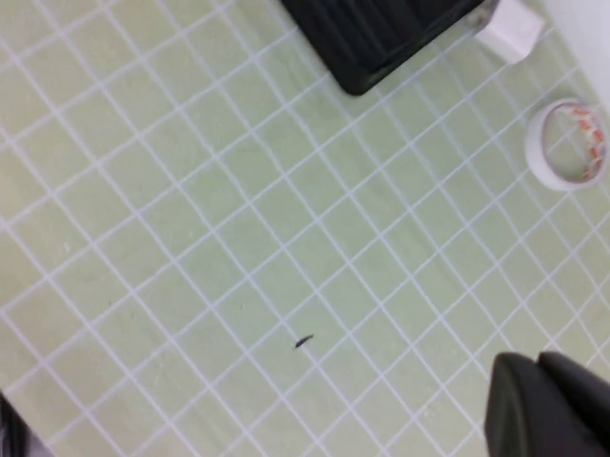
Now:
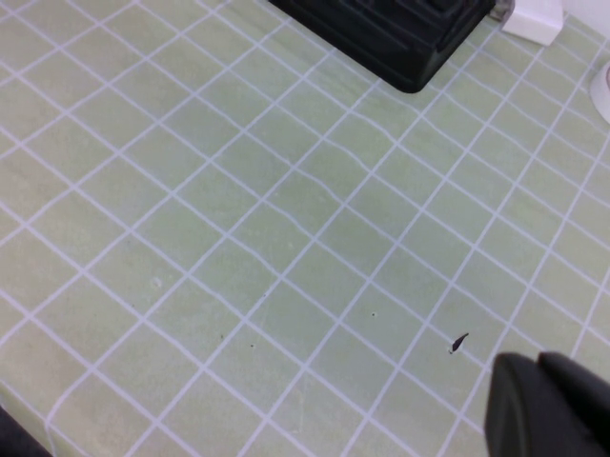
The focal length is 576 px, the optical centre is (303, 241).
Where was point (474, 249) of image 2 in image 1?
[347, 265]
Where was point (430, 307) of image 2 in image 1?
[291, 308]
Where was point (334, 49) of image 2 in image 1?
[295, 29]
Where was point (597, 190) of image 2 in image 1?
[480, 229]
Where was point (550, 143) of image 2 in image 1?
[461, 174]
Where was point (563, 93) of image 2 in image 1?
[500, 122]
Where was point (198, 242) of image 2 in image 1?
[109, 216]
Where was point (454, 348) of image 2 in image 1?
[297, 345]
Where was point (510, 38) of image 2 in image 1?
[478, 47]
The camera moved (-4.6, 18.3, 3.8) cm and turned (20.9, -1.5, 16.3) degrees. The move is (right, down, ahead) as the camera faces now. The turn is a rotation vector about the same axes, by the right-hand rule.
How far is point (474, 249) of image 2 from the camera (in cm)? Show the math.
Match in image 1: (347, 265)
Lens distortion: small
Corrected for the turn = (347, 265) rotated by (-20.9, 1.5, -16.3) degrees = (404, 469)
Disparity in y = 469 − 249 = 220 px
Pixels from centre = 469 − 241 = 228 px
Depth = (focal length × move down − pixels from centre × move ahead) ÷ disparity = (576 × 18.3 − 228 × 3.8) ÷ 220 = (10540.8 − 866.4) ÷ 220 = 9674.4 ÷ 220 = 44.0 cm
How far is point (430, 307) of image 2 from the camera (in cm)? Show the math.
Match in image 1: (291, 308)
Lens distortion: small
Corrected for the turn = (291, 308) rotated by (-20.9, 1.5, -16.3) degrees = (360, 537)
Disparity in y = 537 − 307 = 230 px
Pixels from centre = 537 − 241 = 296 px
Depth = (focal length × move down − pixels from centre × move ahead) ÷ disparity = (576 × 18.3 − 296 × 3.8) ÷ 230 = (10540.8 − 1124.8) ÷ 230 = 9416 ÷ 230 = 40.9 cm
